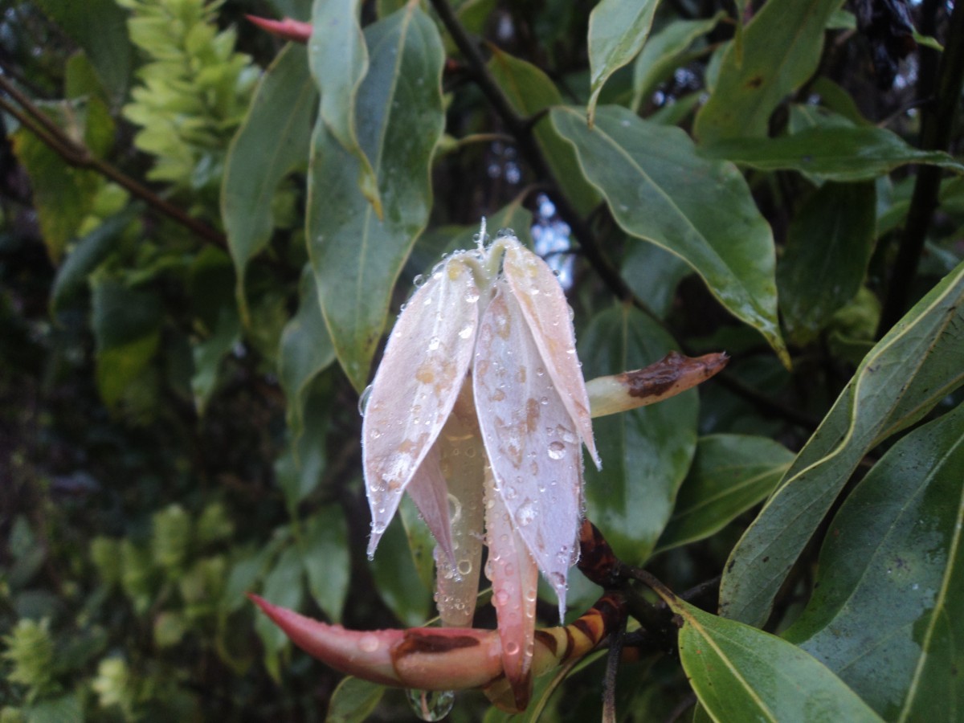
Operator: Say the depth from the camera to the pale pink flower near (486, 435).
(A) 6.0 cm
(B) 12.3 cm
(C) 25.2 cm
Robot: (B) 12.3 cm
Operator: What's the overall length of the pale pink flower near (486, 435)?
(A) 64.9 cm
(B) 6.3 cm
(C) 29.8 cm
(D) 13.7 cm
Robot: (B) 6.3 cm
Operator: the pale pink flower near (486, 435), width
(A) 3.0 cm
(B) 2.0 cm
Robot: (A) 3.0 cm
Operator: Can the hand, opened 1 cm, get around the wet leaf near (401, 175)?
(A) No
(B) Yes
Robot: (A) No
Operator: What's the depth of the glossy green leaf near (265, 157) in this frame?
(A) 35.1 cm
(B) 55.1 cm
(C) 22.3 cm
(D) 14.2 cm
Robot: (C) 22.3 cm
